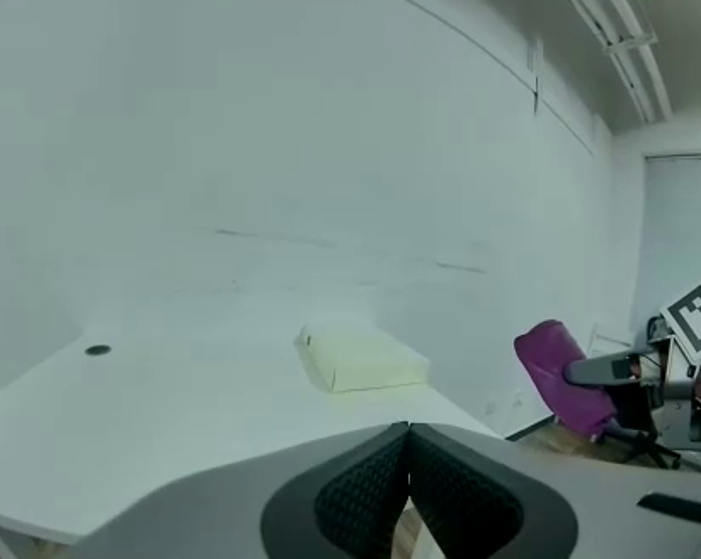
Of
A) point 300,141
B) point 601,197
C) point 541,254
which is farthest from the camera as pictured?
point 601,197

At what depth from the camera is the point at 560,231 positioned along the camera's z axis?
1.25 metres

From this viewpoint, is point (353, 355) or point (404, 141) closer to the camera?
point (353, 355)

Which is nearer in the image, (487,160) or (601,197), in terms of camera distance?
(487,160)

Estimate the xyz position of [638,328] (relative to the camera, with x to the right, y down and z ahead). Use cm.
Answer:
(236.2, 36.3, 128.5)

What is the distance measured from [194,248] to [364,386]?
23.28 inches

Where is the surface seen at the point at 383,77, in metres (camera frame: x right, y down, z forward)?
(0.087, -0.746, 0.824)

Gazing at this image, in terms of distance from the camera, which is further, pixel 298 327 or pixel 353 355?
pixel 298 327

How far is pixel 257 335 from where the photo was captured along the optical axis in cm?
77.5

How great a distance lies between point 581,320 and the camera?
146.9cm

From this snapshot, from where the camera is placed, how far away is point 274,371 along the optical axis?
23.60 inches

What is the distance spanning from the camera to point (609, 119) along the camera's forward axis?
1.51 metres

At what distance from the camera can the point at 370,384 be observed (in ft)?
1.77

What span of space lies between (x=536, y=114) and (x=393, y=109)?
982mm

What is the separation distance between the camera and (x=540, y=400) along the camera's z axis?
1.36 meters

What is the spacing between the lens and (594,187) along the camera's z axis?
1405 mm

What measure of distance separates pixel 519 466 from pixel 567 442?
216.6 cm

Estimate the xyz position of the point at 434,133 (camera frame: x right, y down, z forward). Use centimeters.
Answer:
(30.6, -58.4, 91.1)

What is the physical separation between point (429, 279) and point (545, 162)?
106.6cm

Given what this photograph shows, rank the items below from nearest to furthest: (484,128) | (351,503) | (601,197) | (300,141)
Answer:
(351,503) → (300,141) → (484,128) → (601,197)

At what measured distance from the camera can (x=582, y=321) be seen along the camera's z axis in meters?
1.48

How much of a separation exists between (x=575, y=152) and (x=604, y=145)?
0.75m

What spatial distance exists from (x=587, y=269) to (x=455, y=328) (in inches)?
55.92
